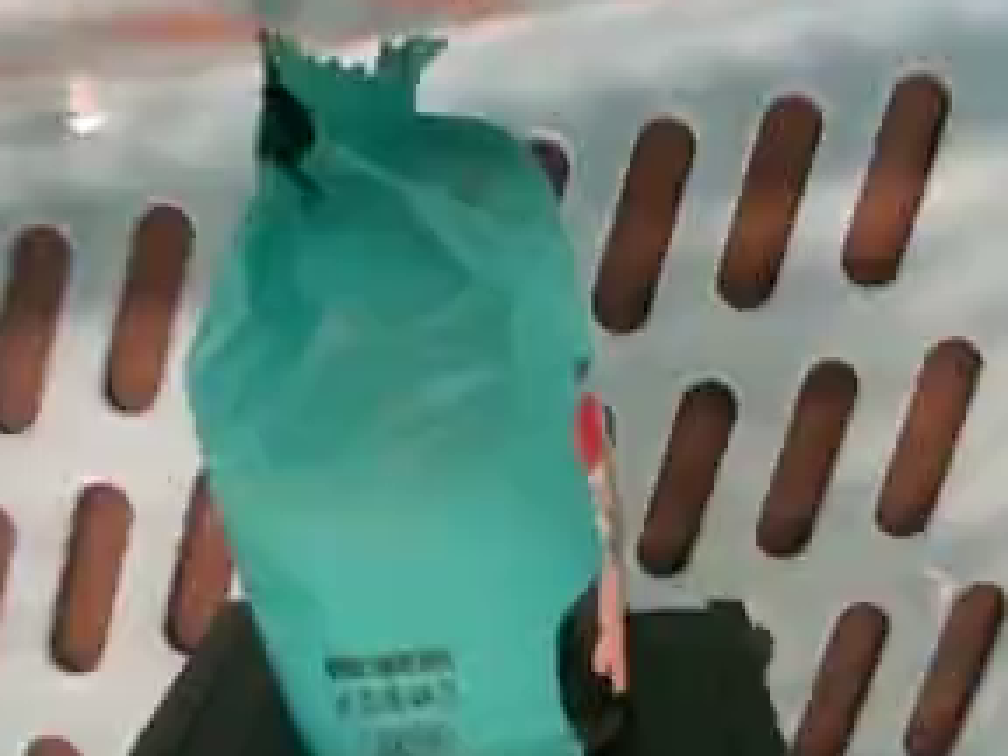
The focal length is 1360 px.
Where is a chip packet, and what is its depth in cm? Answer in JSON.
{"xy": [404, 505], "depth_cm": 10.4}
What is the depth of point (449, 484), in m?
0.104
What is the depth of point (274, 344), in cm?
10.3
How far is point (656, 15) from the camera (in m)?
0.225
